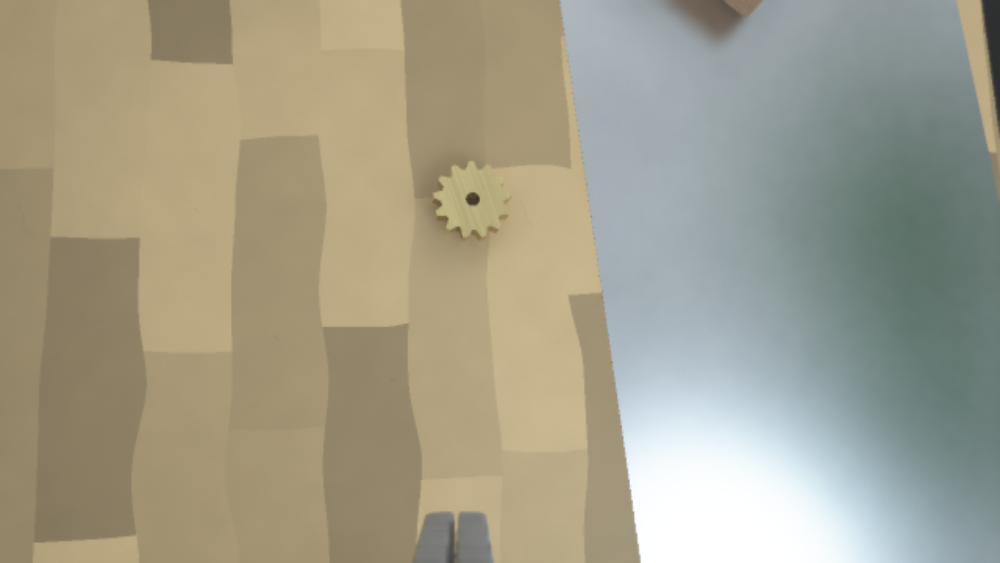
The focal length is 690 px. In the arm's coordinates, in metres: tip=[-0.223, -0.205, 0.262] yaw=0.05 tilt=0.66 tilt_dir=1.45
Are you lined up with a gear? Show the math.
Gear: at (475, 190)
Where the gripper would land, going straight down: (431, 434)
Offset right in the picture ~ 0.018 m
Offset up in the picture ~ 0.102 m
Picture right, in the arm's axes = (cos(yaw), sin(yaw)) = (cos(0.05), sin(0.05)) = (0.999, 0.050)
Picture up, in the arm's axes = (-sin(yaw), cos(yaw)) = (-0.050, 0.999)
Move = offset right * picture right + offset up * picture up = 0.018 * (0.999, 0.050) + 0.102 * (-0.050, 0.999) = (0.013, 0.103) m
New position = tip + move = (-0.223, -0.205) + (0.013, 0.103) = (-0.210, -0.102) m
Distance to move = sqrt(0.013**2 + 0.103**2) = 0.104 m
Lined up (within 0.02 m)? 0.104 >= 0.02, so no
